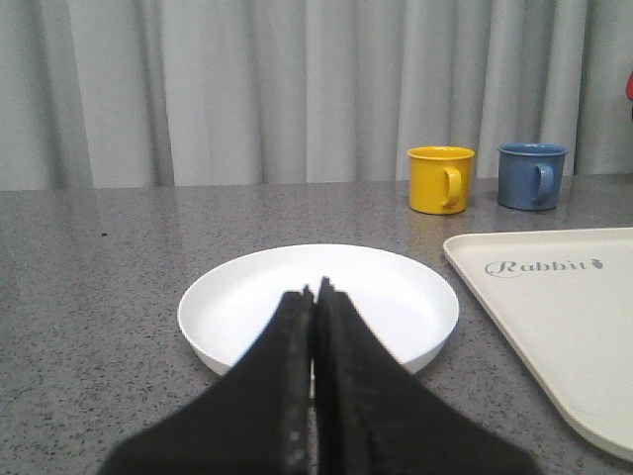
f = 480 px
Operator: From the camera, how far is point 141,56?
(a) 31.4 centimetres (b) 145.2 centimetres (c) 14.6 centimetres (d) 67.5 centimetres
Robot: (d)
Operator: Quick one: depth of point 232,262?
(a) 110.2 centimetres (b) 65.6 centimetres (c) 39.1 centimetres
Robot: (c)
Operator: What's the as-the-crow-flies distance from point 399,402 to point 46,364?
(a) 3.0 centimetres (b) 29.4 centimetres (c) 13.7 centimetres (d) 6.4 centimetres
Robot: (b)
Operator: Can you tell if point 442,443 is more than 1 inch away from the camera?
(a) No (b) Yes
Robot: (b)
